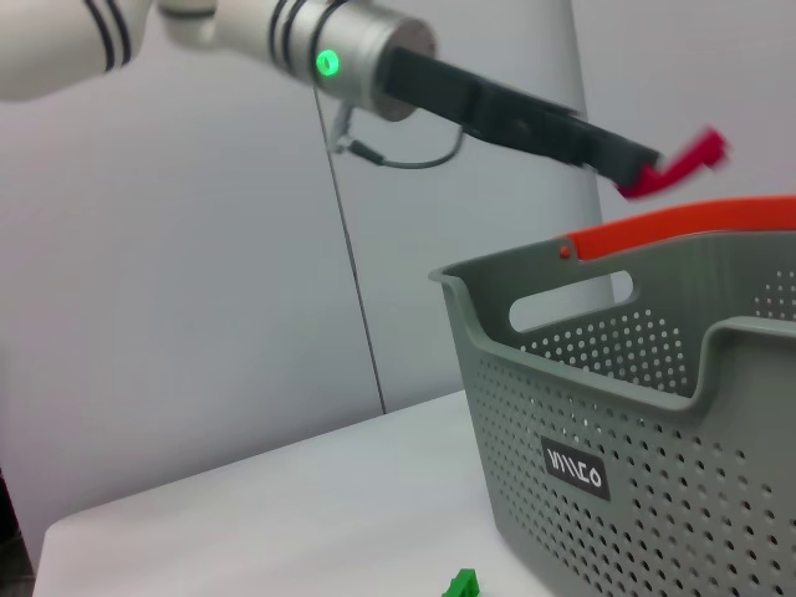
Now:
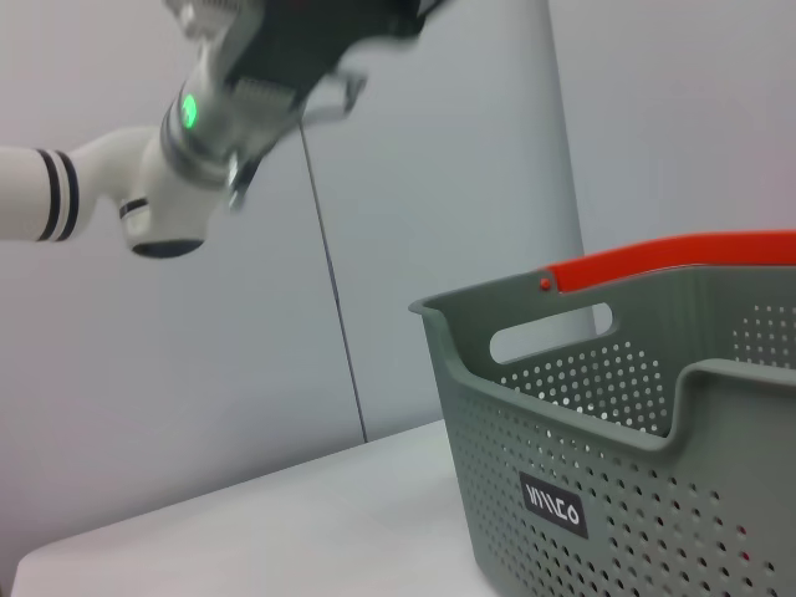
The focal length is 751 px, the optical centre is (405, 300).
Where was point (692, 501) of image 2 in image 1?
[716, 461]
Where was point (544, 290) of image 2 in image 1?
[563, 258]
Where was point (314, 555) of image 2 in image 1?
[336, 522]
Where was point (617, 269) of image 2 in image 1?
[637, 236]
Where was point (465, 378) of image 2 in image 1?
[486, 345]
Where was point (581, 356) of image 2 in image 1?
[601, 324]
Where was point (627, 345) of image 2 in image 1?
[647, 312]
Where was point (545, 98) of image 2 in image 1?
[563, 66]
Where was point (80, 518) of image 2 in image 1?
[105, 488]
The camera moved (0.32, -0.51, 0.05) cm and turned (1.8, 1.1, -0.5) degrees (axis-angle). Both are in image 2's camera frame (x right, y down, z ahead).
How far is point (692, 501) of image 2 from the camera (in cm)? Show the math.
In image 1: (716, 461)
Lens distortion: small
Without the rotation = (716, 461) rotated by (-1.8, -1.1, 0.5) degrees = (700, 487)
Disparity in y = 487 - 501 = -14 px
Pixels from centre = 487 - 300 = 187 px
Depth = (focal length * move down - pixels from centre * move ahead) / disparity = (751 * (-0.51) - 187 * 0.05) / (-14) = (-383.01 - 9.35) / (-14) = -392.36 / (-14) = 28.0 cm
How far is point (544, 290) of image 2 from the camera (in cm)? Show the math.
In image 1: (563, 258)
Lens distortion: small
Without the rotation = (563, 258) rotated by (-1.8, -1.1, 0.5) degrees = (548, 283)
Disparity in y = 283 - 290 = -7 px, too small to triangulate
Estimated depth ≈ 58.0 cm
